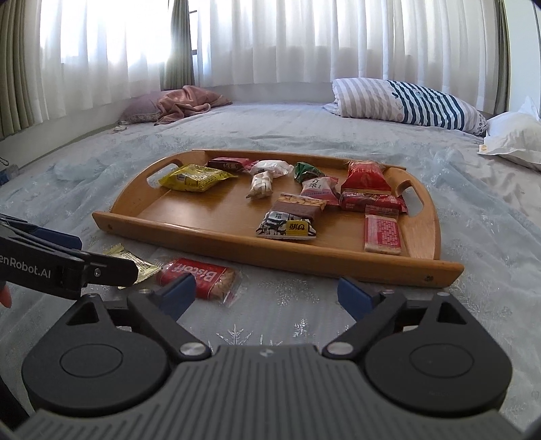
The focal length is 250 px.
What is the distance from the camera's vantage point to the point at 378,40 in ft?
3.933

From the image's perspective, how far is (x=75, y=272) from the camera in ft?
0.311

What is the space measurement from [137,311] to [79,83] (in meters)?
1.310

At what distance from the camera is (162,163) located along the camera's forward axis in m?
0.347

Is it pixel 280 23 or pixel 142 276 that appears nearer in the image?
pixel 142 276

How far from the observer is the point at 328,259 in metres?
0.183

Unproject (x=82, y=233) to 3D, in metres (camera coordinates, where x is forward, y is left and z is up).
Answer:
(0.246, 0.226, -0.021)

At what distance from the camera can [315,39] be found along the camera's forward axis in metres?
1.317

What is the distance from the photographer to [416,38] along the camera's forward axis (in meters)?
1.108

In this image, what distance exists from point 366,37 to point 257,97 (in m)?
0.855

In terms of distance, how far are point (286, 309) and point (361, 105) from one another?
109.6cm

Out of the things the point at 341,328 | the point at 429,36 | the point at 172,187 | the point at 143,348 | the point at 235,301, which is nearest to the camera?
the point at 143,348

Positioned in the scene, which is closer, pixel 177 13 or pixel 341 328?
pixel 341 328

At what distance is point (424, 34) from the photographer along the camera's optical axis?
1.072 meters

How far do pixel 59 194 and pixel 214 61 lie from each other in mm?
1574

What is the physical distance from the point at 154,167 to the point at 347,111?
0.955m

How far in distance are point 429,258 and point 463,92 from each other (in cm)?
176.0

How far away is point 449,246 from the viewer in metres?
0.213

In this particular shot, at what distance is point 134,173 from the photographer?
1.341ft

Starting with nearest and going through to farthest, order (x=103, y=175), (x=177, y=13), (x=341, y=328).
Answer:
1. (x=341, y=328)
2. (x=103, y=175)
3. (x=177, y=13)

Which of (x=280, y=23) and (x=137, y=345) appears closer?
(x=137, y=345)

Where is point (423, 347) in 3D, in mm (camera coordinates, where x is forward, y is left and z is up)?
(49, -39, -33)

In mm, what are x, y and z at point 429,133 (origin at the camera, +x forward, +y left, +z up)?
(830, -650, 330)
